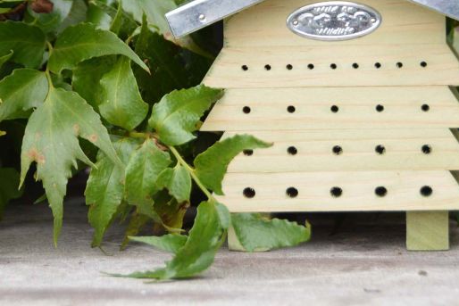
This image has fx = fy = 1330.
Compute the real length of the serrated green leaf at column 60, row 144.
about 94 millimetres
Can the hand, opened 30 millimetres, get around the serrated green leaf at column 60, row 144? Yes or no?
no
